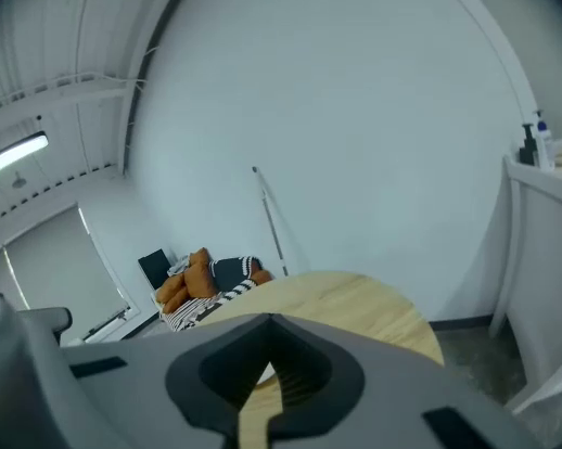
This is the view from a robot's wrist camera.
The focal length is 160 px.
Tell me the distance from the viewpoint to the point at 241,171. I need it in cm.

Roughly 88.6 centimetres from the viewpoint.

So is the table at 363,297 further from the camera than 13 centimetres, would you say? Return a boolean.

true

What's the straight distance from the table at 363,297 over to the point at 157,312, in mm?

Just about 3127 millimetres.

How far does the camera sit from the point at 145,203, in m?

Approximately 2.201 metres.

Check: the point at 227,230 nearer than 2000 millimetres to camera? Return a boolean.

true

